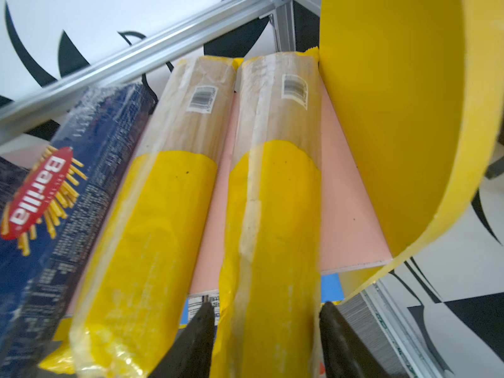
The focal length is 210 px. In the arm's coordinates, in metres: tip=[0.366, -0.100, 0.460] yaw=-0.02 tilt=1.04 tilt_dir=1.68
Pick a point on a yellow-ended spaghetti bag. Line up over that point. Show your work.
Yellow-ended spaghetti bag: pixel (268, 335)
Spot straight below the gripper: (269, 312)
Gap right in the image ≈ -0.001 m
Gap up in the image ≈ -0.009 m
Image right, in the arm's axes = (cos(yaw), sin(yaw)) = (cos(-0.02), sin(-0.02)) = (1.000, -0.020)
Image up, in the arm's axes = (-sin(yaw), cos(yaw)) = (0.020, 1.000)
Move = gap right × image right + gap up × image up = -0.001 × (1.000, -0.020) + (-0.009) × (0.020, 1.000) = (-0.001, -0.009) m
Goal = tip + move = (0.366, -0.100) + (-0.001, -0.009) = (0.365, -0.109) m
Length of the move = √((-0.001)² + (-0.009)²) = 0.009 m
Lined up before moving (within 0.02 m)? 0.009 < 0.02, so yes
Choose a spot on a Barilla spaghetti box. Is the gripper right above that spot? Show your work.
Barilla spaghetti box: pixel (35, 247)
Spot straight below the gripper: (269, 312)
Gap right in the image ≈ -0.175 m
Gap up in the image ≈ 0.043 m
Image right, in the arm's axes = (cos(yaw), sin(yaw)) = (cos(-0.02), sin(-0.02)) = (1.000, -0.020)
Image up, in the arm's axes = (-sin(yaw), cos(yaw)) = (0.020, 1.000)
Move = gap right × image right + gap up × image up = -0.175 × (1.000, -0.020) + 0.043 × (0.020, 1.000) = (-0.174, 0.046) m
Goal = tip + move = (0.366, -0.100) + (-0.174, 0.046) = (0.192, -0.054) m
Length of the move = √((-0.174)² + 0.046²) = 0.180 m
Lined up (within 0.02 m)? 0.180 ≥ 0.02, so no
